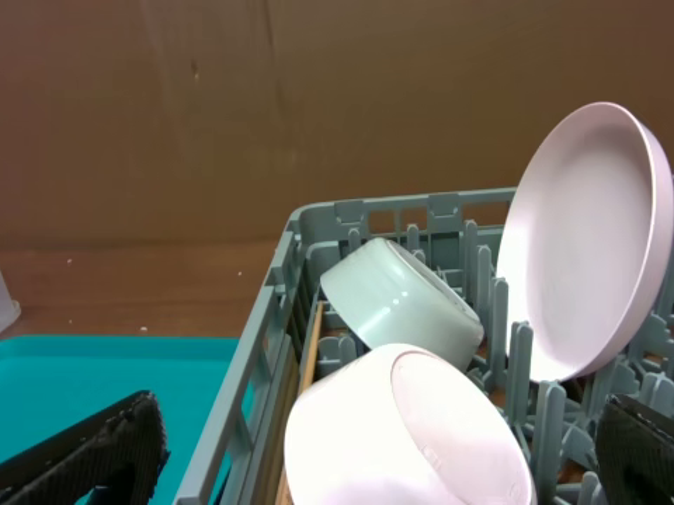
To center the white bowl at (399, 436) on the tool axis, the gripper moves 7 mm right and 55 mm down.
